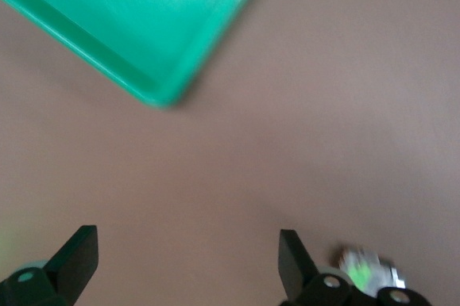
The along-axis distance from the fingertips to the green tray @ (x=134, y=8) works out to 6.7 in.
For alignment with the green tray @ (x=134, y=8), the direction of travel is left.
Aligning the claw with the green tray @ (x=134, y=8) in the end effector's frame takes 2.6 in left and 6.9 in up.
